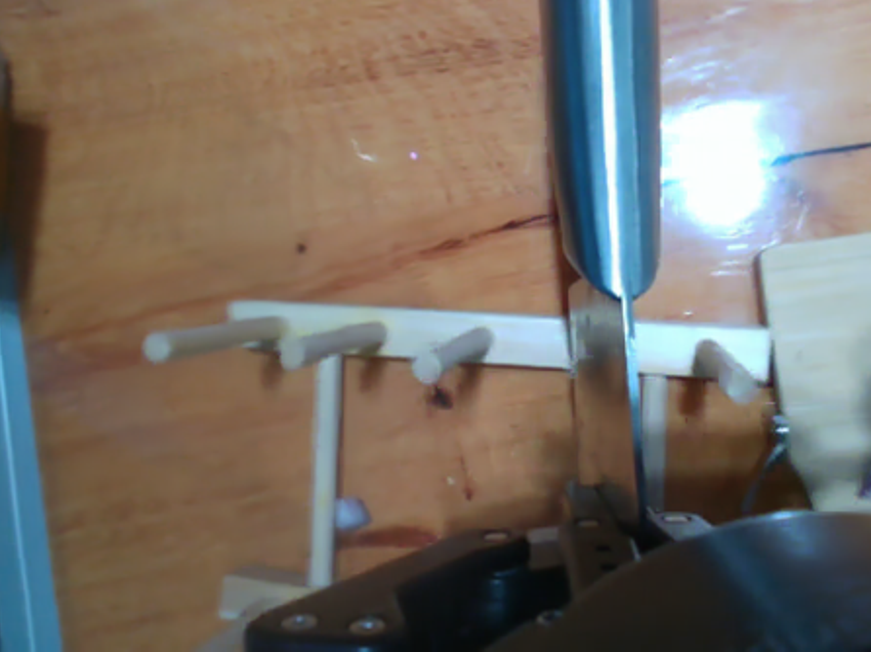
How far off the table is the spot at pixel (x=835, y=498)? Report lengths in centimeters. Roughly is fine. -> 2 cm
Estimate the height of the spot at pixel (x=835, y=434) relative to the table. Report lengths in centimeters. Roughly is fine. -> 2 cm
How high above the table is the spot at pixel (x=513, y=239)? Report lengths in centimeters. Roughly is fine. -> 0 cm
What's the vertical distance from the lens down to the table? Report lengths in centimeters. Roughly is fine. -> 36 cm
